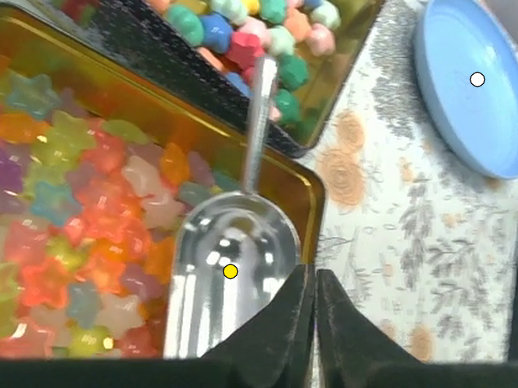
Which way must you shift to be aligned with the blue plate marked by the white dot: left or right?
I'd say right.

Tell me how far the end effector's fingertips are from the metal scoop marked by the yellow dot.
Approximately 9.4 cm.

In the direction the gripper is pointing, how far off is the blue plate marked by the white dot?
Roughly 36.6 cm ahead of the tips.

